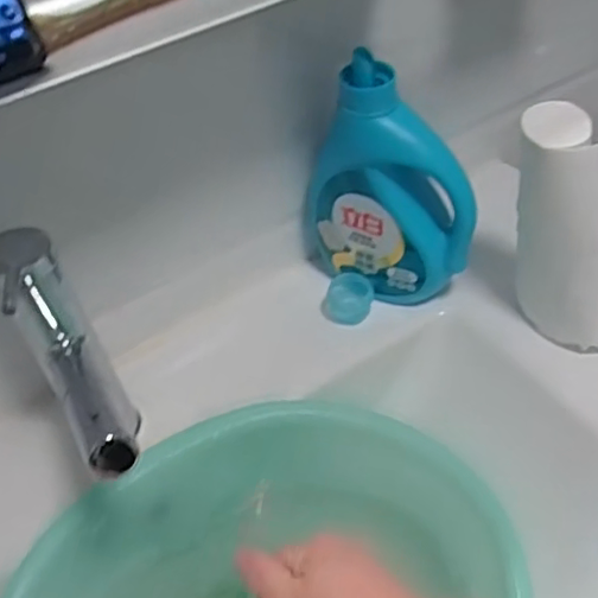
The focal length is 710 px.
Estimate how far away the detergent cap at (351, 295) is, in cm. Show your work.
Edges: (348, 272), (348, 325)
True size: about 4.9 cm
Size in pixels = 325 - 272 = 53 px
Depth = focal length * true size / size in pixels = 710 * 4.9 / 53 = 65.6 cm
